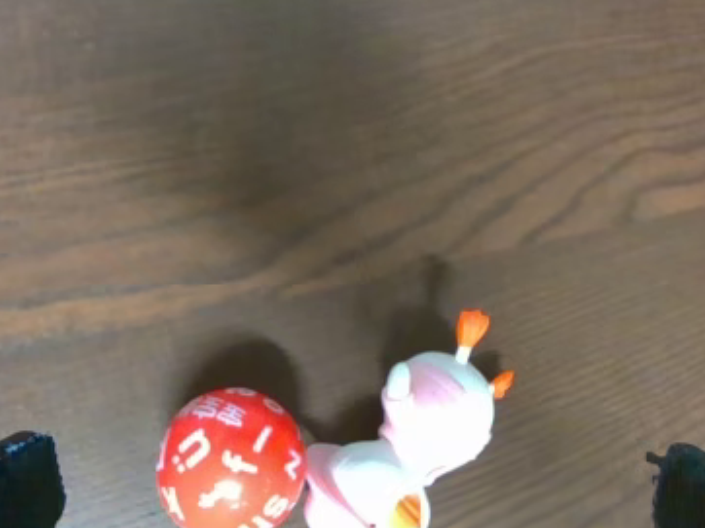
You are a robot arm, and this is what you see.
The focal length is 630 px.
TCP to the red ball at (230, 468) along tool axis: 118 millimetres
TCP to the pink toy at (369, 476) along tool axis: 139 millimetres
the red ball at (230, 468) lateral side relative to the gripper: left
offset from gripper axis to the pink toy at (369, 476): 8 millimetres right, 130 millimetres down
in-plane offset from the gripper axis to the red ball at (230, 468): 47 millimetres left, 106 millimetres down
